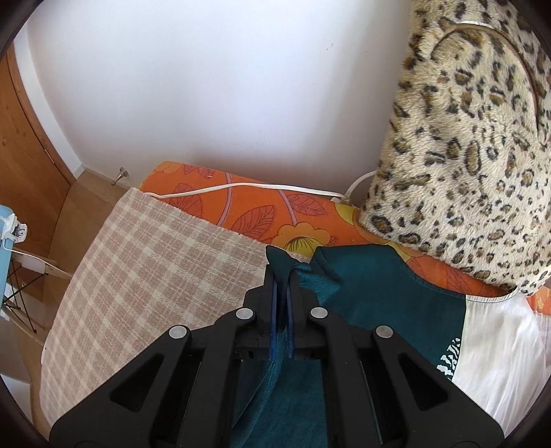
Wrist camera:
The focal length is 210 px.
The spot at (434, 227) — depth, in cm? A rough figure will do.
18

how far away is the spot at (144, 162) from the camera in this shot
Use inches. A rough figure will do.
20

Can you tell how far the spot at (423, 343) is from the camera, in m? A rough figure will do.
0.14

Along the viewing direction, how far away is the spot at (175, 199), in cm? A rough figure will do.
28

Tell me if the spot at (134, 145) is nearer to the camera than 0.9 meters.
Yes.

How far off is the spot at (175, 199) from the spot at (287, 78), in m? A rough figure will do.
0.22

